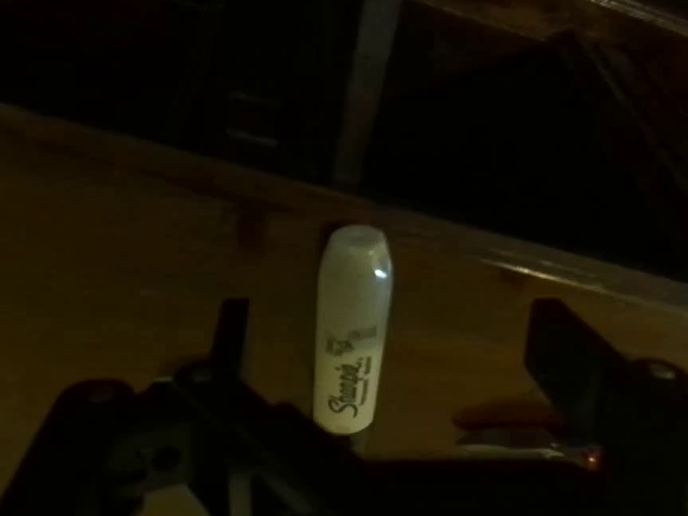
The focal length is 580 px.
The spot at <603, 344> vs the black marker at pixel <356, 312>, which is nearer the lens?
the spot at <603, 344>
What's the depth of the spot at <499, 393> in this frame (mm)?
208 millimetres
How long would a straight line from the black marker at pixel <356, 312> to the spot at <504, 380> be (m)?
0.070 metres
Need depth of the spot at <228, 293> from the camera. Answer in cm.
17.0 centimetres
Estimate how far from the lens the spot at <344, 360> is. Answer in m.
0.175 metres
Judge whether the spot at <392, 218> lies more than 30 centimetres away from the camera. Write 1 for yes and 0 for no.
0
